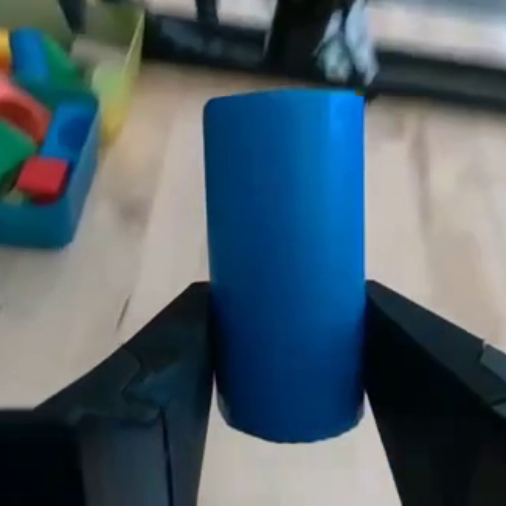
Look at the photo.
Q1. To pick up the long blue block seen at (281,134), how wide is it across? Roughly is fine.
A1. Approximately 3 centimetres.

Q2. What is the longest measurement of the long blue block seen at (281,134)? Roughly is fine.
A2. Approximately 6 centimetres.

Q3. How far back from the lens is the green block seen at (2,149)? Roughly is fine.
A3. Approximately 36 centimetres.

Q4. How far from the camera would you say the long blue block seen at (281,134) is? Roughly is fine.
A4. Approximately 8 centimetres.

